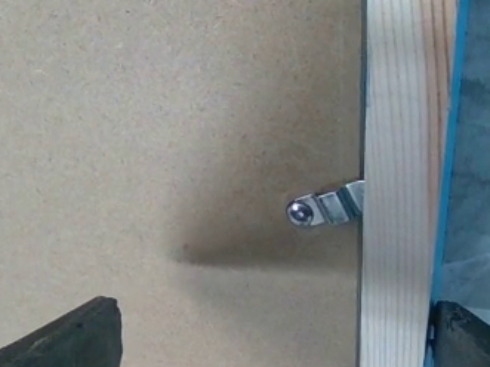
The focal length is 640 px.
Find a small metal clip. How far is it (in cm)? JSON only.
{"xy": [327, 206], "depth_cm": 14.8}
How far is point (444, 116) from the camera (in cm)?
12.8
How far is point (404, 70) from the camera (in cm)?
12.6
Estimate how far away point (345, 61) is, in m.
0.129
